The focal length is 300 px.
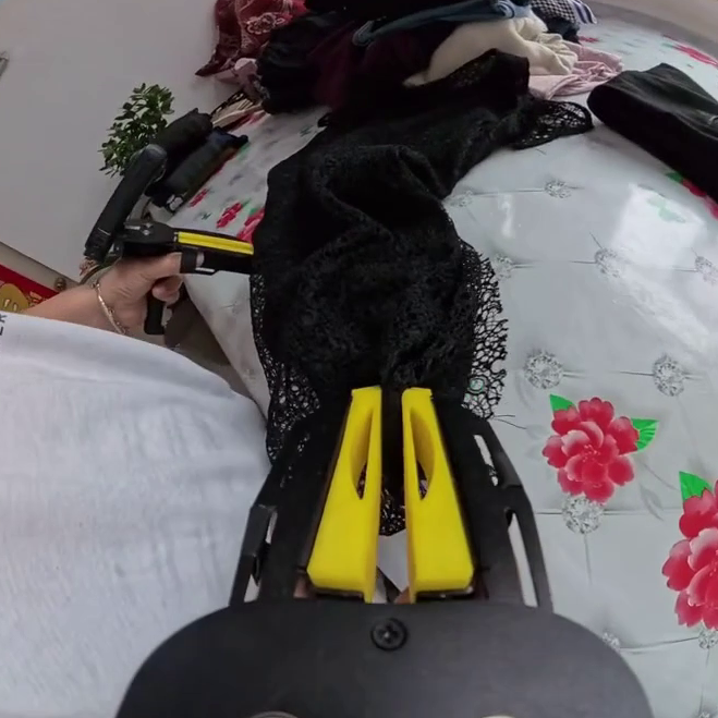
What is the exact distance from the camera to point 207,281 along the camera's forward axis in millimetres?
560

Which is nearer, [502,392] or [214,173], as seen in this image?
[502,392]

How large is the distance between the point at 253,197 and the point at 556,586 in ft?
2.76

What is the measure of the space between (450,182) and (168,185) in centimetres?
97.2

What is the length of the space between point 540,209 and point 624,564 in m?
0.37

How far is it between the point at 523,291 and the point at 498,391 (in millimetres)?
108

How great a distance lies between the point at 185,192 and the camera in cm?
88.3

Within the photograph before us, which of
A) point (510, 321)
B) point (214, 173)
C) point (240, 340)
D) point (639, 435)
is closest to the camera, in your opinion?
point (639, 435)

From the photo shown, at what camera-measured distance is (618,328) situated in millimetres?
218

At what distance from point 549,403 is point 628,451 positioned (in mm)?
82

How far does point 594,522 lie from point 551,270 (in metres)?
0.24

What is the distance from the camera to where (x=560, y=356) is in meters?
0.24

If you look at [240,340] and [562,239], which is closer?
[562,239]

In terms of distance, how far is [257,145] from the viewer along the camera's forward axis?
83.4 cm

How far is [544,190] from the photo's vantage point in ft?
1.01

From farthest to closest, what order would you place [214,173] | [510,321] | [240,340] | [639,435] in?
[214,173], [240,340], [510,321], [639,435]

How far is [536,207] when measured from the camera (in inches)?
11.90

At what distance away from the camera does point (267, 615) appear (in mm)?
42

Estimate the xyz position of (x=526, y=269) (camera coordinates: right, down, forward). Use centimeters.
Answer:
(17.1, -9.6, 28.1)

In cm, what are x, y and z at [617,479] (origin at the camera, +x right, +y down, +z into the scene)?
(20.9, 9.2, 17.7)

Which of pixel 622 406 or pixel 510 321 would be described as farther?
pixel 510 321

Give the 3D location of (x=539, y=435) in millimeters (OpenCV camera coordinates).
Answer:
(152, 61, 221)

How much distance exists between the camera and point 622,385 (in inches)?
7.93
